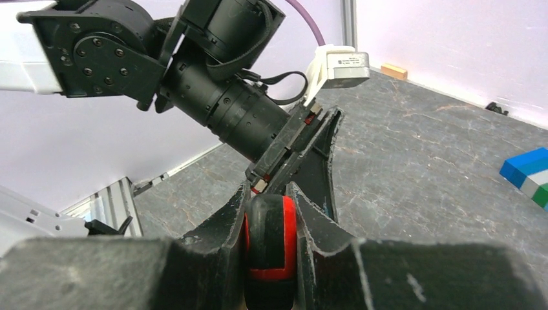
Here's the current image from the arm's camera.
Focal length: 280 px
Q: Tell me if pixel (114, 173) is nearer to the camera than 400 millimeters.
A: No.
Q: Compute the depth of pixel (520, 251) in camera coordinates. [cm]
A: Approx. 36.8 centimeters.
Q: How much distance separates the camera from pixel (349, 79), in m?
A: Approx. 0.245 meters.
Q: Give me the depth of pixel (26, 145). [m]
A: Approx. 0.543 meters.
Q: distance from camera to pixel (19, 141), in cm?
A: Approx. 53.3 centimeters.
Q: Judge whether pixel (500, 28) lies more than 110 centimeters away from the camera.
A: No.
